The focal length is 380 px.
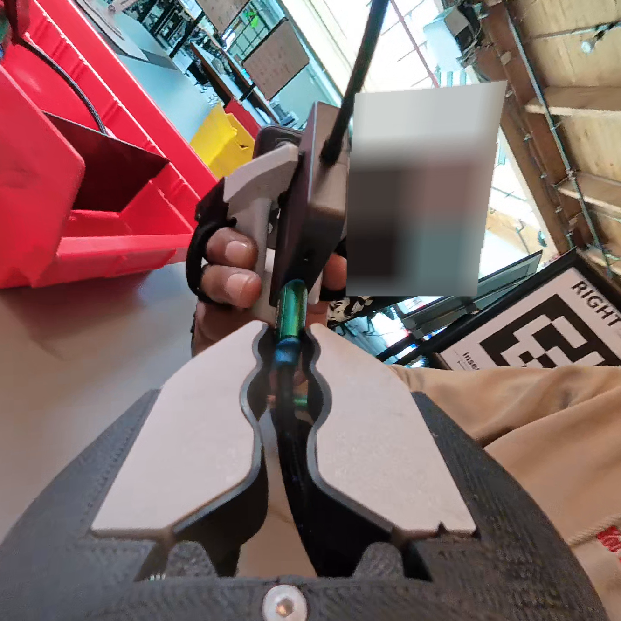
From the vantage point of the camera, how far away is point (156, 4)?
475.9cm

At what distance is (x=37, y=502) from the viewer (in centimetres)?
6.0

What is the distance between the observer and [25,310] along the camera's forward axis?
22.2cm

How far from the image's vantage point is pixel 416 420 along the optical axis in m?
0.085

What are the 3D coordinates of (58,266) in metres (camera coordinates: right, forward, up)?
(-0.142, 0.207, 0.023)

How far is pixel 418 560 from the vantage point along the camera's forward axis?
57 millimetres

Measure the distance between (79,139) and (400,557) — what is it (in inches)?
12.23

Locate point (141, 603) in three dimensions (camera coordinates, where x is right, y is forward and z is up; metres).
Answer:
(-0.022, 0.044, -0.039)

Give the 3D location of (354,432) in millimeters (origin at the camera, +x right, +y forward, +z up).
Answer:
(9, 81, -28)

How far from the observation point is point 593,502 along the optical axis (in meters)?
0.309

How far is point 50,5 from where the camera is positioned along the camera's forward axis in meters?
0.362

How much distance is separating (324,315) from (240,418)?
0.543 feet

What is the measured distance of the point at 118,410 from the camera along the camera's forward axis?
0.227m

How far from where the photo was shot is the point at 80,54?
0.367 m
